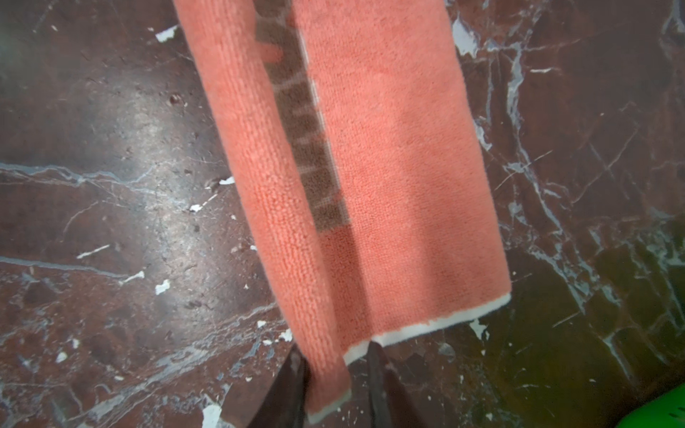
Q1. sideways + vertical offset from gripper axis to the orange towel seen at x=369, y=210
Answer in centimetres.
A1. right by 1.9, up by 3.7

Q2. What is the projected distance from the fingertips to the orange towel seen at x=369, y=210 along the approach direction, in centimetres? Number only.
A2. 4.4

